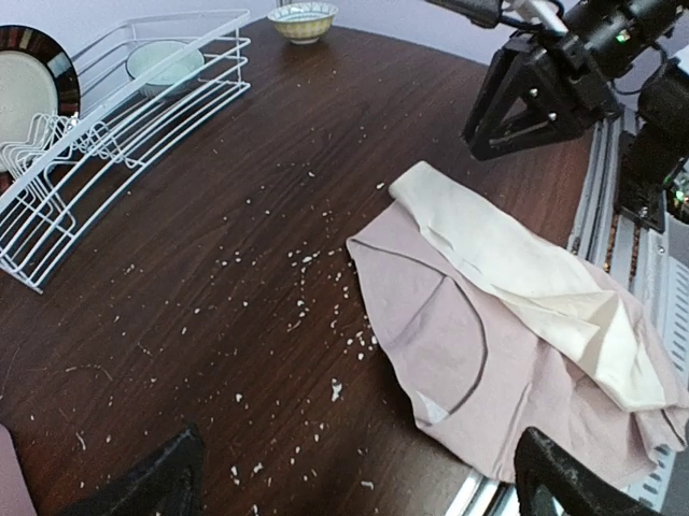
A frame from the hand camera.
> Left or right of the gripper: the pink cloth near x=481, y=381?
Right!
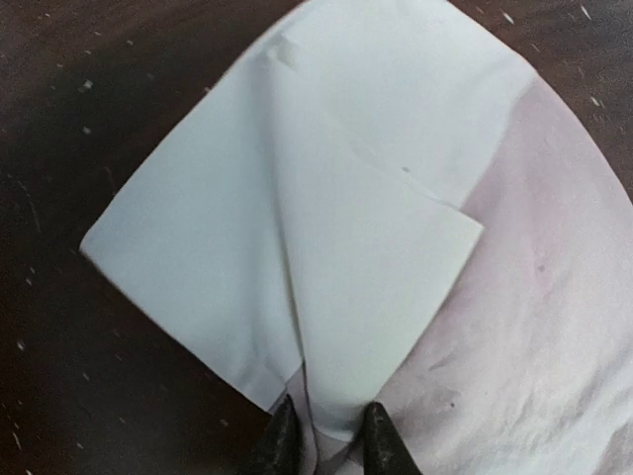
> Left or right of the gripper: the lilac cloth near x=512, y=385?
Right!
